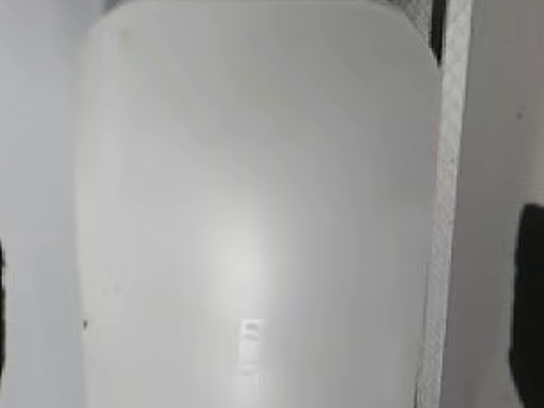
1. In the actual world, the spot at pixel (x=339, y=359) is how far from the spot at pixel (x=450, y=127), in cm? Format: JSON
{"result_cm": 5.4}
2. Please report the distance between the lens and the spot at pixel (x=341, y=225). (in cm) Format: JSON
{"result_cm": 17.0}
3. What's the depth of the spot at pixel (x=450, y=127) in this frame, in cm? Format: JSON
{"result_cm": 18.8}
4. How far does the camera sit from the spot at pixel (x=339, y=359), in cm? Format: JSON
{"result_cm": 18.6}
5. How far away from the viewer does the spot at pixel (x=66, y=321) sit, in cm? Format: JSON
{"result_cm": 20.9}
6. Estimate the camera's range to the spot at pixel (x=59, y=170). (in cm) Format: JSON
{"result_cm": 18.8}
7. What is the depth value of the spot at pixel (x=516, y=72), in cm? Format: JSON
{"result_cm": 18.0}
